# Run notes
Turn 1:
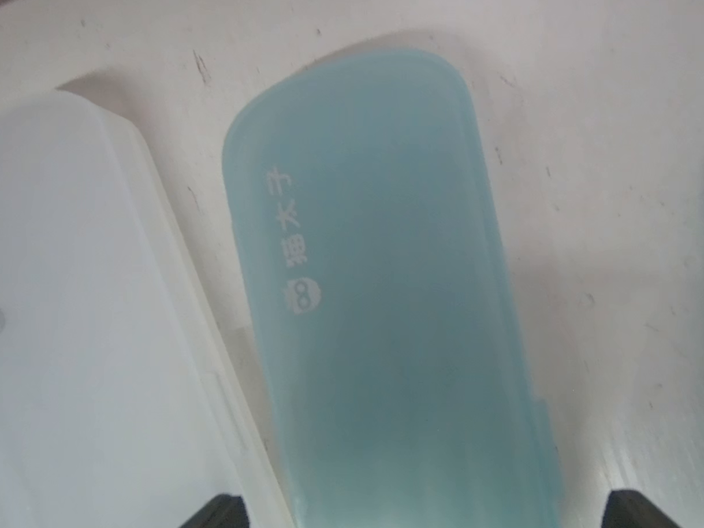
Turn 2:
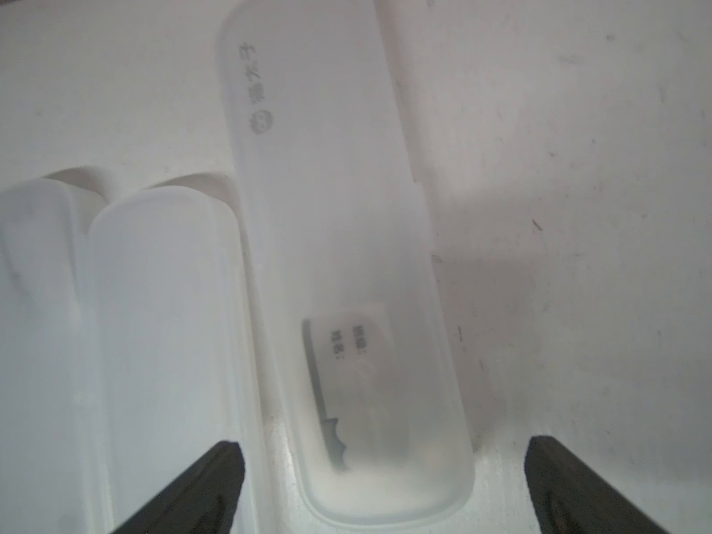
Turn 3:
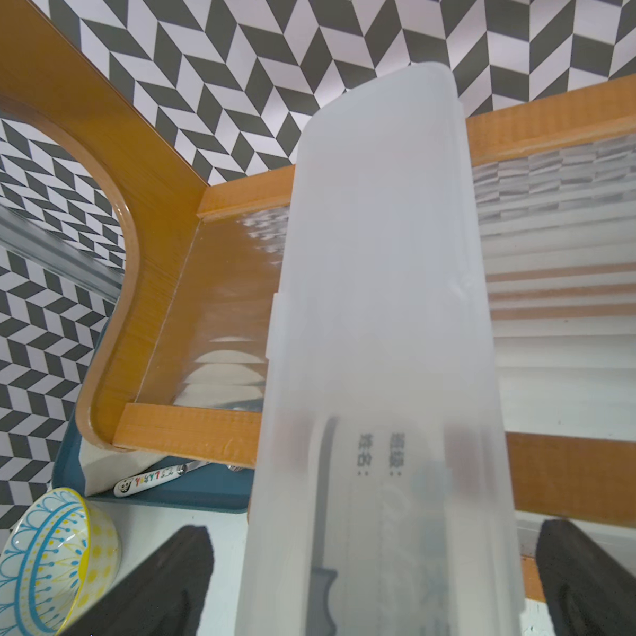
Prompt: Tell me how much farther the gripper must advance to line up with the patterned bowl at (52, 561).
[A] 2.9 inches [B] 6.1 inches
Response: B

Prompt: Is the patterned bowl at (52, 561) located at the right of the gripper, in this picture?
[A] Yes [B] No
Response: B

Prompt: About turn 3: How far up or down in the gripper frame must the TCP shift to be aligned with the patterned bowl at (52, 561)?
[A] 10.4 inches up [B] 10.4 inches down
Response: B

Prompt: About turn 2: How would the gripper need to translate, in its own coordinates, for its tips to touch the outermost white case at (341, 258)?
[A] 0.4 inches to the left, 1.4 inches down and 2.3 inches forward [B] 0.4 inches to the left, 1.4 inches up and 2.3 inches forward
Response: B

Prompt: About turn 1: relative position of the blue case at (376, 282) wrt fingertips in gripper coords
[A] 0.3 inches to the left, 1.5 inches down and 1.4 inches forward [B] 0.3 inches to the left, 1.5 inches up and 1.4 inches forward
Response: B

